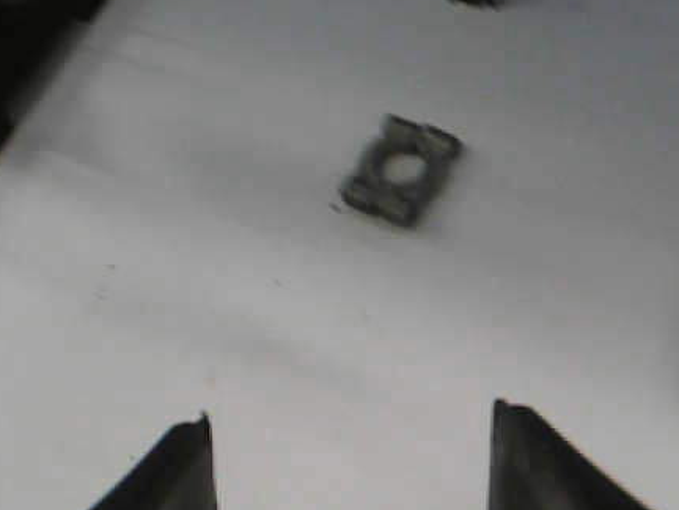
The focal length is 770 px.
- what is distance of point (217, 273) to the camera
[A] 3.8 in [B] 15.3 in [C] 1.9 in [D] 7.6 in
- [B]
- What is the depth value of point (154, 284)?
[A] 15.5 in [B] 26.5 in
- [A]
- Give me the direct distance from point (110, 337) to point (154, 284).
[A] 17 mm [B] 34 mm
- [B]
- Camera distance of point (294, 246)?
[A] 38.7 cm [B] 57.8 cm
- [A]
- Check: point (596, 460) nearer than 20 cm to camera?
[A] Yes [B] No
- [B]
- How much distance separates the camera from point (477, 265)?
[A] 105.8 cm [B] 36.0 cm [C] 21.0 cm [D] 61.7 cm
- [B]
